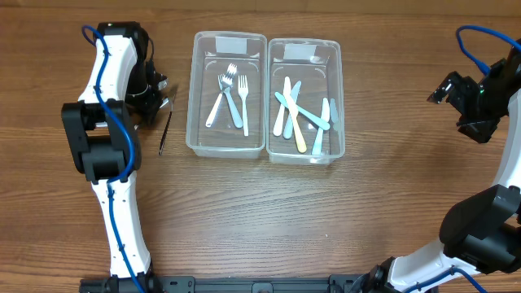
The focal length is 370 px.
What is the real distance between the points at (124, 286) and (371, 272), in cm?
47.4
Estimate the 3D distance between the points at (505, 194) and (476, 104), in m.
0.28
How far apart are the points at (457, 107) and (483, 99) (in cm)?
5.3
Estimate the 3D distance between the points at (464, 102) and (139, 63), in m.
0.64
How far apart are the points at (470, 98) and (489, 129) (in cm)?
7.6
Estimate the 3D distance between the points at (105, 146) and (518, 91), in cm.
62.7
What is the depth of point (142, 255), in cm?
68.1
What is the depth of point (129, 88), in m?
0.80
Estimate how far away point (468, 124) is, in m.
0.70
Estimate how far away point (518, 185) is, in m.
0.45
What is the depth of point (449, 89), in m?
0.72
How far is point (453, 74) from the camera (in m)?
0.72
